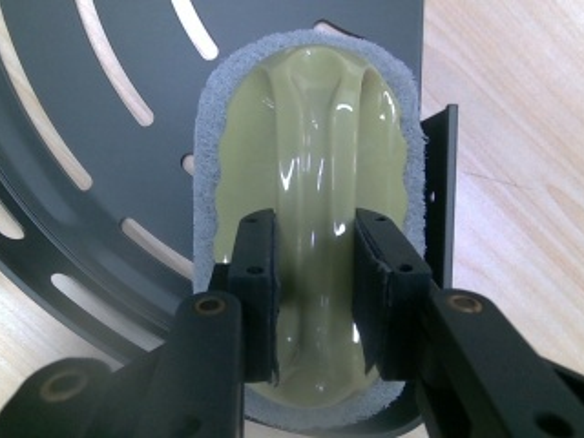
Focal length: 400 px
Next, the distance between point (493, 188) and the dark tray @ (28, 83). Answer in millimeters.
212
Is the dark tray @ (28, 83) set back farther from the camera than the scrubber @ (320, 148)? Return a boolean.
True
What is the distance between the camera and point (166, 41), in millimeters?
170
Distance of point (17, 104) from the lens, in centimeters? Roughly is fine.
17
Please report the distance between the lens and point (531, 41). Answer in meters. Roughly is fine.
0.17
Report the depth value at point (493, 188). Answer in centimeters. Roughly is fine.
18
